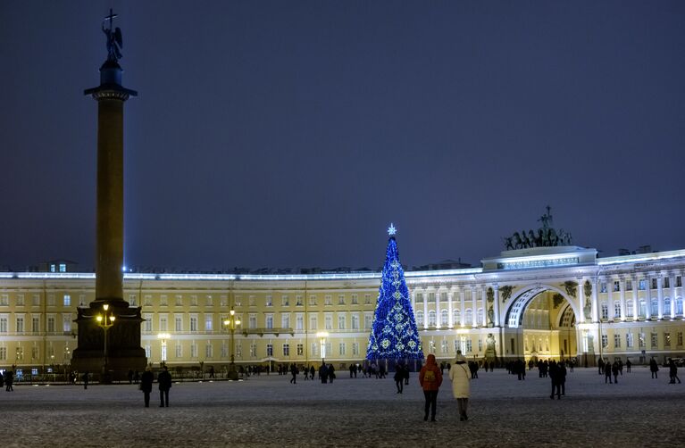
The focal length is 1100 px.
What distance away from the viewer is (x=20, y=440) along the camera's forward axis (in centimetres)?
1945

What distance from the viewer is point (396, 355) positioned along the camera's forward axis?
241ft

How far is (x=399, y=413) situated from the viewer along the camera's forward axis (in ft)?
86.2

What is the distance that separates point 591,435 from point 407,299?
54768 millimetres

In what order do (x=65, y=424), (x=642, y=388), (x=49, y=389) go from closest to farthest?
(x=65, y=424) < (x=642, y=388) < (x=49, y=389)

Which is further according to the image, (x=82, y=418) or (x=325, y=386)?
(x=325, y=386)

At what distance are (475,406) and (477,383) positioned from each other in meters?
23.1

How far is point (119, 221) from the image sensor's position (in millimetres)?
54844

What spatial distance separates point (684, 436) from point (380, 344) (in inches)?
2186

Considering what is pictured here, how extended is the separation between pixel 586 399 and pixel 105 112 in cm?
3144

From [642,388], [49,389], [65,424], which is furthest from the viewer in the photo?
[49,389]

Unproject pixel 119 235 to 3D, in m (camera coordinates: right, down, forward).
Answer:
(-11.10, 0.55, 54.78)

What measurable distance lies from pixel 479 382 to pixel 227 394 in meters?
16.5

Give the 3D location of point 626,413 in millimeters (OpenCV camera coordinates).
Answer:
(6359, 4249, 24672)

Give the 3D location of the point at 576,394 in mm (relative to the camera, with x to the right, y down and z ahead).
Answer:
(7824, 5689, 36844)

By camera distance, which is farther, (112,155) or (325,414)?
(112,155)

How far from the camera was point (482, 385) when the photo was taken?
4825 centimetres

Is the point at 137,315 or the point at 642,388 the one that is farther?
the point at 137,315

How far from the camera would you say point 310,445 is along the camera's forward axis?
1792cm

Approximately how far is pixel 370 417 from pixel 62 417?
732 centimetres

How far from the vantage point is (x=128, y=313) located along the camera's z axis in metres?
54.9

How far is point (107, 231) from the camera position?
54.5 m

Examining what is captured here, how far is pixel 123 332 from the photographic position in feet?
179
